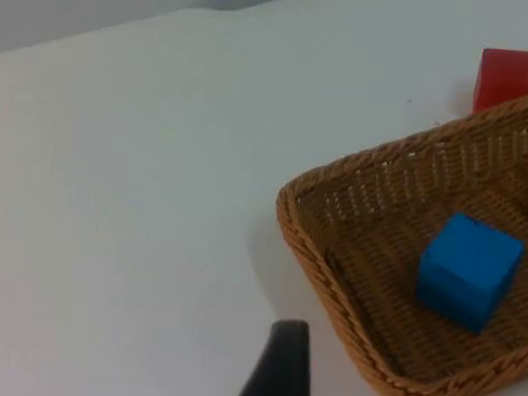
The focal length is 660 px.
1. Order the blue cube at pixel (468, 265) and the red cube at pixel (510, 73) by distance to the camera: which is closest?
the blue cube
